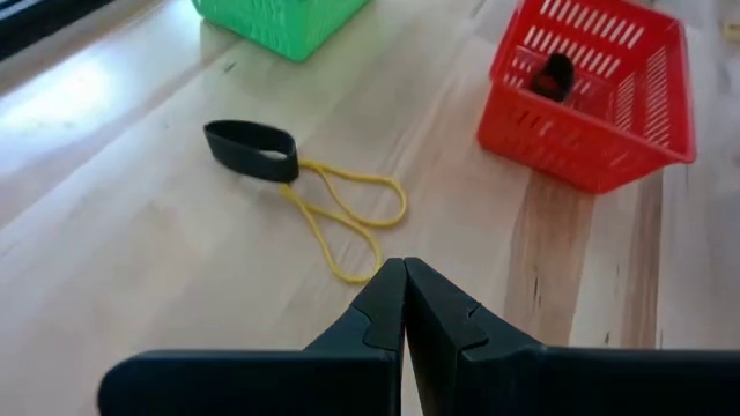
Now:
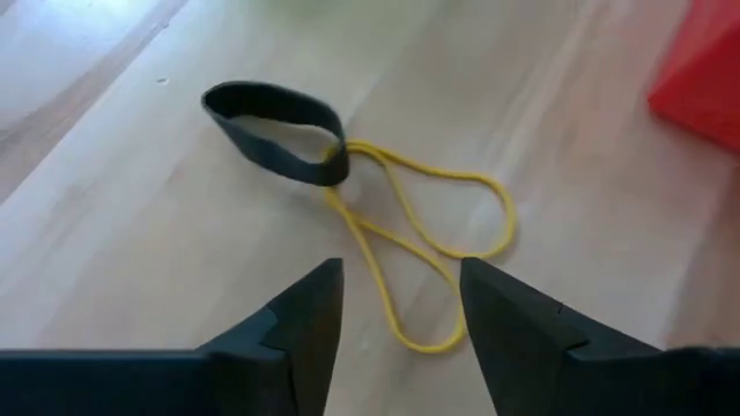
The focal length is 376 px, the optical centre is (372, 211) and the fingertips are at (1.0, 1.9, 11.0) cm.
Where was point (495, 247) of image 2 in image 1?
[395, 219]
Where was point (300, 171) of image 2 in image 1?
[267, 170]
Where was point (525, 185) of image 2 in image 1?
[411, 184]
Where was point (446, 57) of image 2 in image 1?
[359, 114]
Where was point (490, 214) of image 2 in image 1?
[390, 200]
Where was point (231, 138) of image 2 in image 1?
[217, 157]
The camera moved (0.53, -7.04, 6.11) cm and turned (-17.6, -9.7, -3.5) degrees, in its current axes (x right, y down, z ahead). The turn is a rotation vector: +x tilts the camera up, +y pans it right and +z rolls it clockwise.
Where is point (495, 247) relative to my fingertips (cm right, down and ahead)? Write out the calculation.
Same point in image 1: (395, 219)
Lens distortion: small
Without the rotation = (395, 219) rotated by (17.6, 9.7, 3.5) degrees = (466, 102)
Shift in y = 102 - 247 = -145 px
Pixels from centre = 102 - 211 = -109 px
Depth = (focal length × move down - pixels from centre × move ahead) / shift = (376 × (-7.04) - (-109) × 6.11) / (-145) = (-2647.04 - (-665.99)) / (-145) = -1981.05 / (-145) = 13.7 cm
Right of the camera = (x - centre x) × depth / focal length = (495 - 372) × 13.7 / 376 = 4.5 cm
Down from the camera = (y - centre y) × depth / focal length = (247 - 211) × 13.7 / 376 = 1.3 cm
From the fingertips = (right, down, depth) - fingertips = (4.5, 1.3, 13.7) - (1.0, 1.9, 11.0) = (3.5, -0.6, 2.7) cm
Between the fingers? no
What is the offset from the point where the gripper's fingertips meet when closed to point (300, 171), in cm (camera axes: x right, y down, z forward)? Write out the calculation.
Same point in image 1: (267, 170)
Lens distortion: small
Without the rotation = (267, 170) rotated by (17.6, 9.7, 3.5) degrees = (334, 43)
Shift in y = 43 - 171 = -128 px
Pixels from centre = 43 - 211 = -168 px
Depth = (focal length × move down - pixels from centre × move ahead) / shift = (376 × (-7.04) - (-168) × 6.11) / (-128) = (-2647.04 - (-1026.48)) / (-128) = -1620.56 / (-128) = 12.7 cm
Right of the camera = (x - centre x) × depth / focal length = (300 - 372) × 12.7 / 376 = -2.4 cm
Down from the camera = (y - centre y) × depth / focal length = (171 - 211) × 12.7 / 376 = -1.4 cm
From the fingertips = (right, down, depth) - fingertips = (-2.4, -1.4, 12.7) - (1.0, 1.9, 11.0) = (-3.4, -3.3, 1.7) cm
Between the fingers? no
